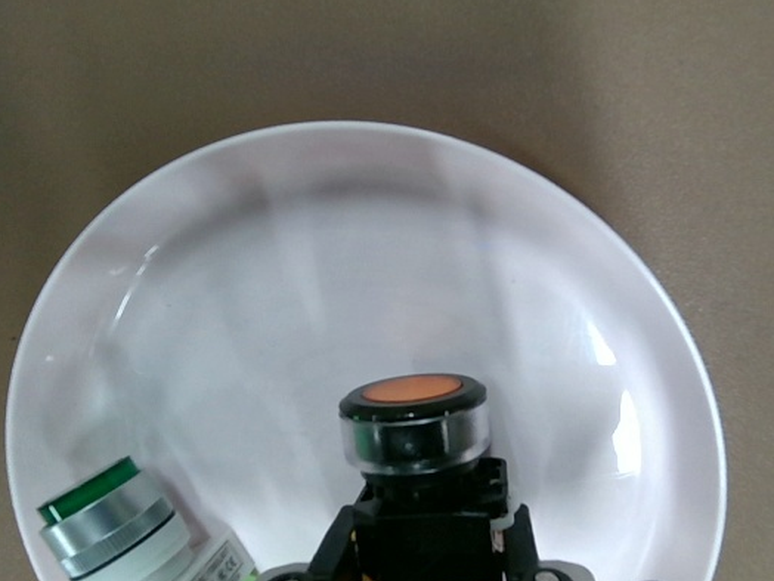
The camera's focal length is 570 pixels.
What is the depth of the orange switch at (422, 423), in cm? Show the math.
Actual span: about 3.3 cm
Opposite edges: (342, 431), (487, 418)
Span in pixels = sqrt((487 - 342)^2 + (431 - 418)^2) = 146 px
Depth = focal length * actual span / span in pixels = 570 * 3.3 / 146 = 12.9 cm
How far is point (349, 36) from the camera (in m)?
0.140
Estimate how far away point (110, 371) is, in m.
0.156
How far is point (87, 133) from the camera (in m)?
0.149
